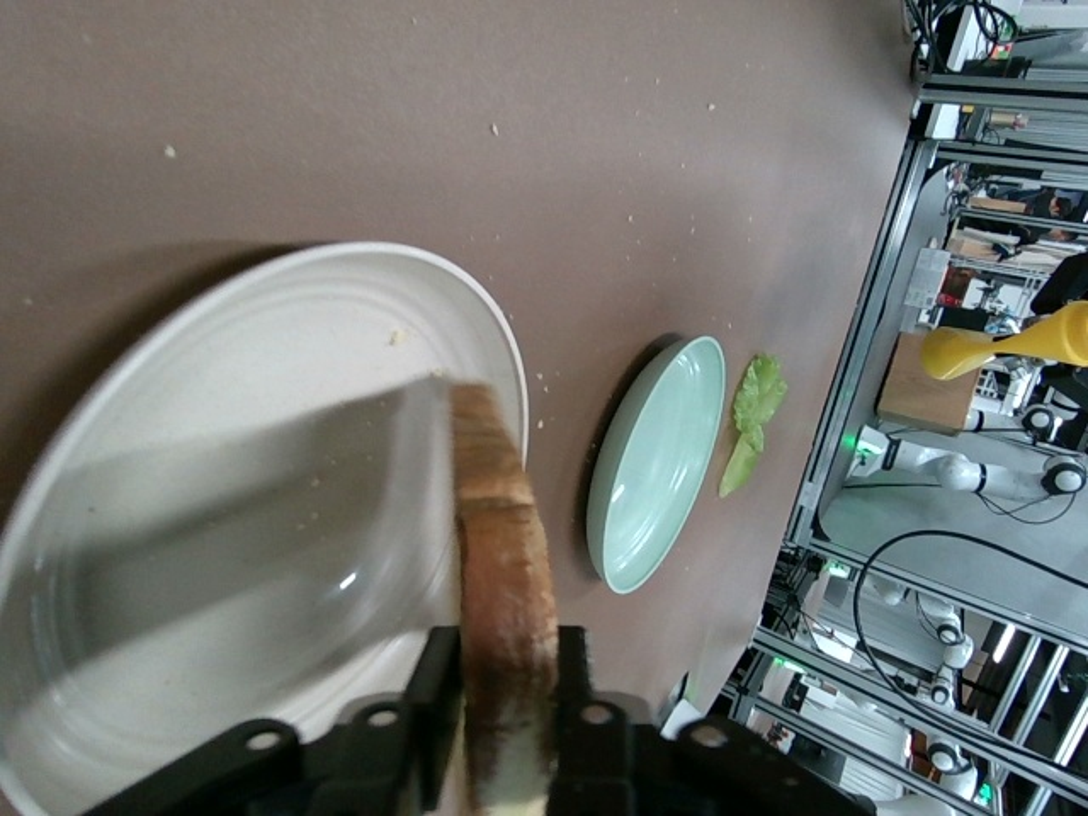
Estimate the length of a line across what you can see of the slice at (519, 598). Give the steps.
Actual span ≈ 2.0 cm
Edges: (461, 600), (553, 597)
Span in pixels = √((553 − 461)² + (600 − 597)²) = 92 px
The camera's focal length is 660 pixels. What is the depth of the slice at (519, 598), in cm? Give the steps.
Distance from the camera = focal length × actual span ÷ span in pixels = 660 × 2.0 ÷ 92 = 14.3 cm
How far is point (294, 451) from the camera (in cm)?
21.0
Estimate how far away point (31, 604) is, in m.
0.15
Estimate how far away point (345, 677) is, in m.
0.26
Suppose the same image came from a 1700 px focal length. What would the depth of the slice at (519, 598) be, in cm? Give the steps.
Distance from the camera = focal length × actual span ÷ span in pixels = 1700 × 2.0 ÷ 92 = 37.0 cm
